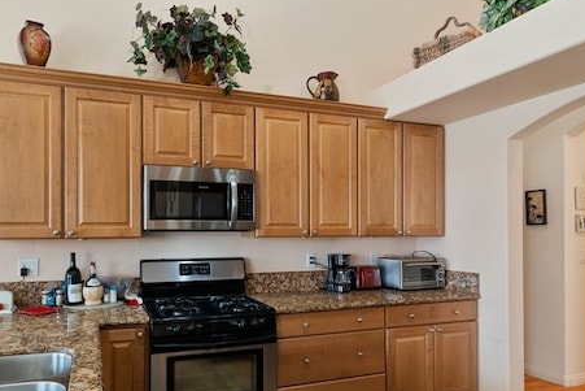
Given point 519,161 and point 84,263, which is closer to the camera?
point 84,263

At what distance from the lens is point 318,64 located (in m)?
3.60

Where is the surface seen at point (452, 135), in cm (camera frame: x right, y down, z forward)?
(129, -48, 367)

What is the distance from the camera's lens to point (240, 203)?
2860 mm

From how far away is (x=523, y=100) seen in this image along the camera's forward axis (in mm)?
3099

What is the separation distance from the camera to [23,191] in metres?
2.31

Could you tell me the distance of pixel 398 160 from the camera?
351 cm

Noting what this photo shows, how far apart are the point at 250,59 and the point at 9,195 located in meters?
1.98

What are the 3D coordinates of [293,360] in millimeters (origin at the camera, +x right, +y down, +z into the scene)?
(4, 1039, 2647)

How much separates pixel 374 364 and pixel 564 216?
2351 millimetres

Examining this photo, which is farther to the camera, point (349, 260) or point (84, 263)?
point (349, 260)

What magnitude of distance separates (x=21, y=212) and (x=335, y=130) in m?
2.19

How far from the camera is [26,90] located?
7.72ft

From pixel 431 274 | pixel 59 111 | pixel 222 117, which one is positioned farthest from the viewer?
pixel 431 274

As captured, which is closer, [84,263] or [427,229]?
[84,263]

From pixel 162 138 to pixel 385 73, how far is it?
6.95ft

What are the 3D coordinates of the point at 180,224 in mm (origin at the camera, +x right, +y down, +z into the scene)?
(-727, 186, 2696)

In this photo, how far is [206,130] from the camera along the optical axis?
2825mm

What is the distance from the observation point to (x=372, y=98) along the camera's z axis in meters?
3.62

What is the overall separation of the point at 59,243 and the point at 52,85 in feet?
3.31

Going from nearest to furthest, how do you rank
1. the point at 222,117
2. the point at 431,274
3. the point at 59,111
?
the point at 59,111
the point at 222,117
the point at 431,274

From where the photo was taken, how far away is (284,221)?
304cm

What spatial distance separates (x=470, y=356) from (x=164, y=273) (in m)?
2.35
